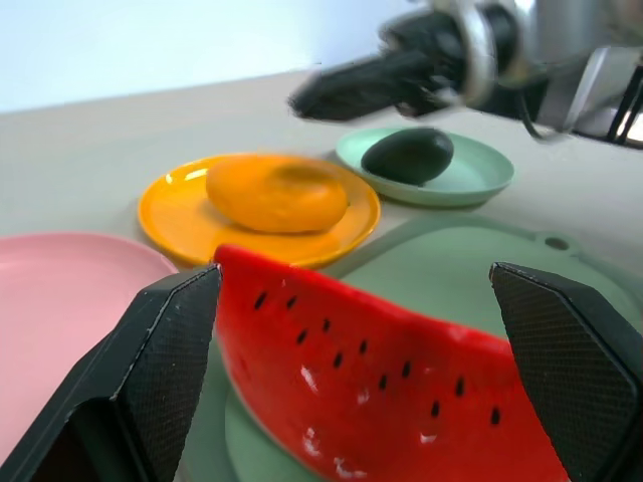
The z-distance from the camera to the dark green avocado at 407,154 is 0.39 metres.
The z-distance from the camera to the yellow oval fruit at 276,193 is 0.29 metres.
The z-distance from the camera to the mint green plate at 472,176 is 0.43 metres.
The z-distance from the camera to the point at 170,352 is 0.07 metres.
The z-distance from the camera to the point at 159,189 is 0.34 metres.
